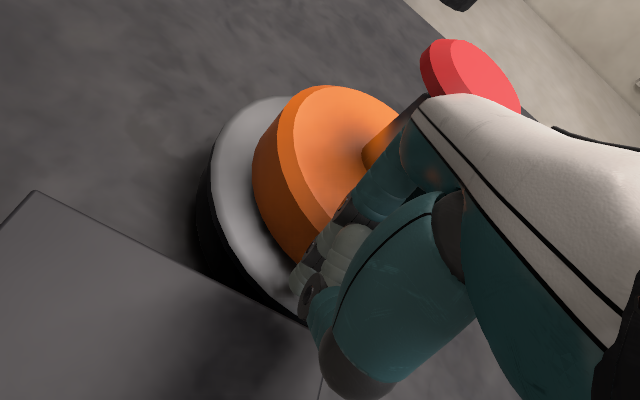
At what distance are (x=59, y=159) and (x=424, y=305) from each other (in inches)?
8.64

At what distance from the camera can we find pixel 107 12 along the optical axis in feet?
0.964

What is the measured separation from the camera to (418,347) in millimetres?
95

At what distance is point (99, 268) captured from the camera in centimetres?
15.9

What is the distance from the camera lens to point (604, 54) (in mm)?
4648

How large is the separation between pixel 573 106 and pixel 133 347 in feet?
14.222

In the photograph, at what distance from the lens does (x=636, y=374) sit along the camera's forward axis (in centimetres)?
4.6

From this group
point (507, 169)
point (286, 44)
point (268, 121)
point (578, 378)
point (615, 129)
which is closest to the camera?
point (578, 378)

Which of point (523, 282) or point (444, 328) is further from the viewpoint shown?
point (444, 328)

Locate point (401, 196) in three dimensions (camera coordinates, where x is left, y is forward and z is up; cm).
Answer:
(-2.8, 14.8, 0.1)

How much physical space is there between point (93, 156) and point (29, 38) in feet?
0.279

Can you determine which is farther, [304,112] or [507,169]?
[304,112]

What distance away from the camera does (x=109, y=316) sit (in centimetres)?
15.3

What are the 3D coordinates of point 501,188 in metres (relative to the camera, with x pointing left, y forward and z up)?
(-0.032, 0.075, 0.002)

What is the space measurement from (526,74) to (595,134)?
0.896 m

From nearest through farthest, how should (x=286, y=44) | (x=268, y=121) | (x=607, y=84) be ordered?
(x=268, y=121), (x=286, y=44), (x=607, y=84)

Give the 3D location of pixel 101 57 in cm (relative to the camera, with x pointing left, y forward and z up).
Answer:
(14.1, 27.4, 9.2)

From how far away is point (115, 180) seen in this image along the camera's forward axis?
0.241 meters

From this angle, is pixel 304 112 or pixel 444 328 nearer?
pixel 444 328

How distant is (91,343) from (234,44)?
0.271 m

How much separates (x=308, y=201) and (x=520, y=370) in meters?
0.141

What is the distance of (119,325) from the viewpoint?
15.3cm

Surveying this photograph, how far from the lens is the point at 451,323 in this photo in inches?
3.56
